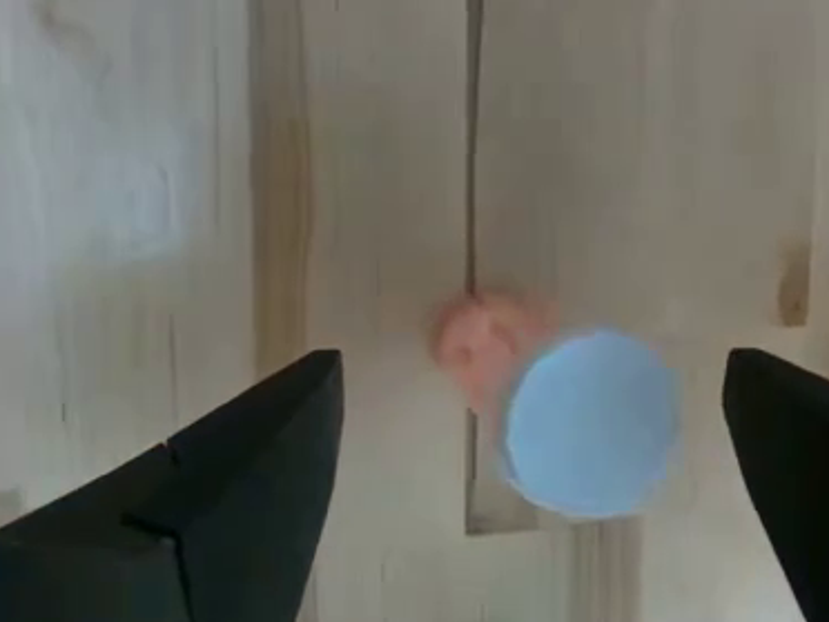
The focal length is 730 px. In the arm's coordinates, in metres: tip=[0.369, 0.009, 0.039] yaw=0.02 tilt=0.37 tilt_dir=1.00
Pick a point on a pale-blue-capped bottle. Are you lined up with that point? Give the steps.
Pale-blue-capped bottle: at (589, 424)
Where the gripper would land: (553, 393)
Gap right in the picture: about 0.002 m
Gap up in the picture: about -0.002 m
Picture right, in the arm's axes = (cos(yaw), sin(yaw)) = (cos(0.02), sin(0.02)) = (1.000, 0.020)
Picture up, in the arm's axes = (-sin(yaw), cos(yaw)) = (-0.020, 1.000)
Move = gap right * picture right + gap up * picture up = 0.002 * (1.000, 0.020) + (-0.002) * (-0.020, 1.000) = (0.002, -0.002) m
New position = tip + move = (0.369, 0.009) + (0.002, -0.002) = (0.371, 0.007) m
Distance to move = sqrt(0.002^2 + (-0.002)^2) = 0.003 m
Lined up (within 0.02 m)? 0.003 < 0.02, so yes
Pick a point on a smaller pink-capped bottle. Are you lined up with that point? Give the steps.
Smaller pink-capped bottle: at (471, 342)
Where the gripper would land: (553, 393)
Gap right in the picture: about -0.002 m
Gap up in the picture: about 0.000 m
Picture right, in the arm's axes = (cos(yaw), sin(yaw)) = (cos(0.02), sin(0.02)) = (1.000, 0.020)
Picture up, in the arm's axes = (-sin(yaw), cos(yaw)) = (-0.020, 1.000)
Move = gap right * picture right + gap up * picture up = -0.002 * (1.000, 0.020) + 0.000 * (-0.020, 1.000) = (-0.002, 0.000) m
New position = tip + move = (0.369, 0.009) + (-0.002, 0.000) = (0.367, 0.009) m
Distance to move = sqrt((-0.002)^2 + 0.000^2) = 0.002 m
Lined up (within 0.02 m)? 0.002 < 0.02, so yes
